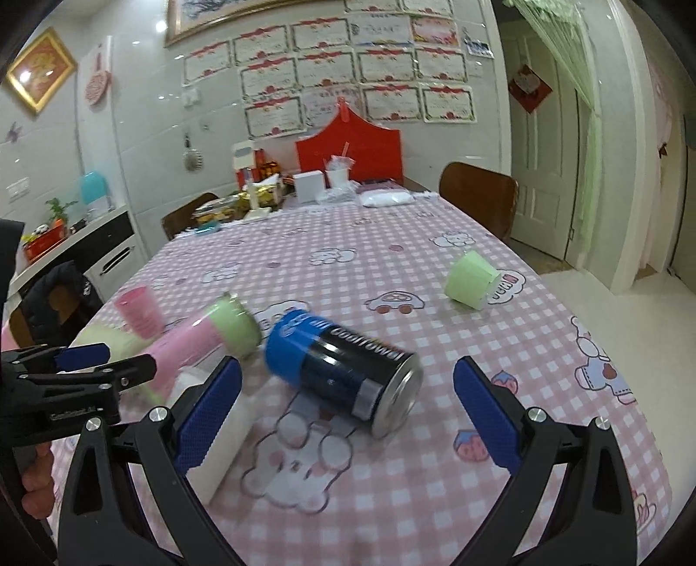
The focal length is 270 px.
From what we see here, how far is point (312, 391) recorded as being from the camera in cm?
17.7

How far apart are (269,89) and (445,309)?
1213mm

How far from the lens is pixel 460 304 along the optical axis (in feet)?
0.980

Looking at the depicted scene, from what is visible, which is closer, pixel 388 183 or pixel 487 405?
pixel 487 405

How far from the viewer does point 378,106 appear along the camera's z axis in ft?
3.357

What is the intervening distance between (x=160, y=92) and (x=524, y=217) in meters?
2.715

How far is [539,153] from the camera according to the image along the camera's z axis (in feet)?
4.960

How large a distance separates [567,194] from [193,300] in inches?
90.22

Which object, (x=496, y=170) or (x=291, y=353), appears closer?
(x=291, y=353)

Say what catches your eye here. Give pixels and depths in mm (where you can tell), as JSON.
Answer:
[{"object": "counter", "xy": [87, 244]}, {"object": "white cup", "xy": [226, 457], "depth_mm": 147}, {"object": "small green cup", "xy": [470, 281], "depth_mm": 264}, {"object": "blue-and-black can-shaped cup", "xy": [344, 370], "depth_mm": 164}]

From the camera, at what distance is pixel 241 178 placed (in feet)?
3.333

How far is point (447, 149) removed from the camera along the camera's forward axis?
1.131 metres

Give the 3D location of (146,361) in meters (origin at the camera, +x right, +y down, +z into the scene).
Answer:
(-0.135, 0.053, 0.140)

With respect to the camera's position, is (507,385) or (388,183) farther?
(388,183)

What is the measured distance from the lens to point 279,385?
23.3 centimetres

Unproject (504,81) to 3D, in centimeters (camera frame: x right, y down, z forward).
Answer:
(82.4, -105.5, 91.4)

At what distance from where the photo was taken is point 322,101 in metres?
1.002

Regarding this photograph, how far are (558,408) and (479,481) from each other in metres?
0.098
